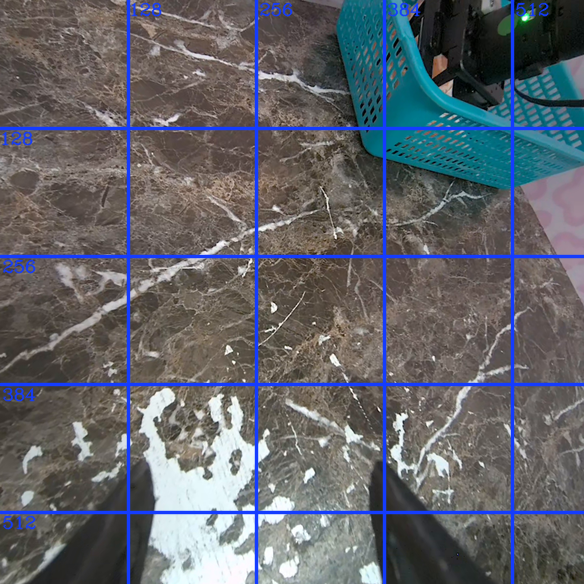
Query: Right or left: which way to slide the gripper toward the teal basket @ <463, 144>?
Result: Right
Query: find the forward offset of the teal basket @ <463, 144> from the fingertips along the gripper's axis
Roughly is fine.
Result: ~32 cm
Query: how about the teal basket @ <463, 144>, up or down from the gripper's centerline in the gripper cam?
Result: Up
